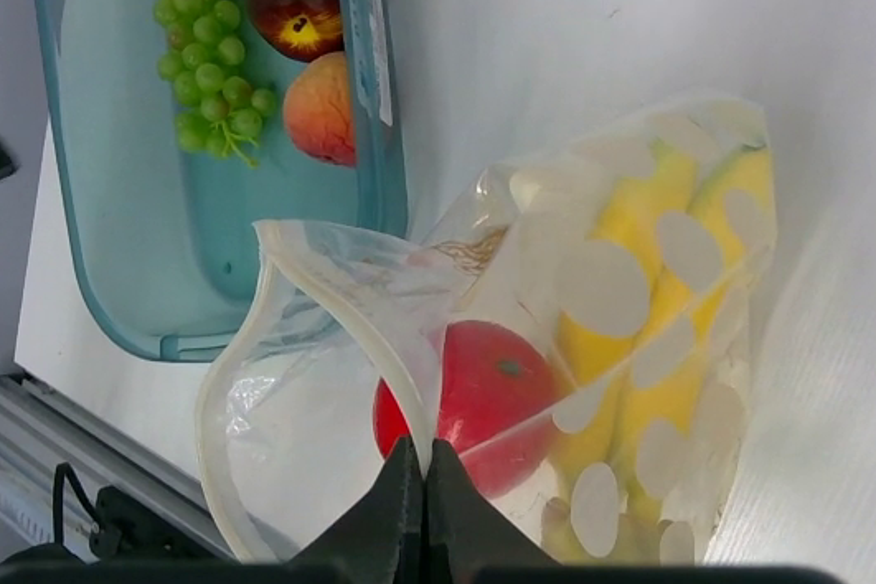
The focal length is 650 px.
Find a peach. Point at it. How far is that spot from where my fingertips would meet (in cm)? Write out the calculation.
Where the fingertips would meet: pixel (424, 452), depth: about 14.9 cm
Peach: pixel (317, 104), depth: about 36.5 cm
Ahead = object depth - fingertip depth = 36.5 - 14.9 = 21.6 cm
Right of the fingertips: about -6.3 cm
Down from the fingertips: about -16.9 cm
Total distance = sqrt(ahead^2 + right^2 + down^2) = sqrt(21.6^2 + (-6.3)^2 + (-16.9)^2) = 28.1 cm
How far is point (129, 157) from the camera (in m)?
0.476
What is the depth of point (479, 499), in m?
0.104
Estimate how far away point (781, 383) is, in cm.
32.7
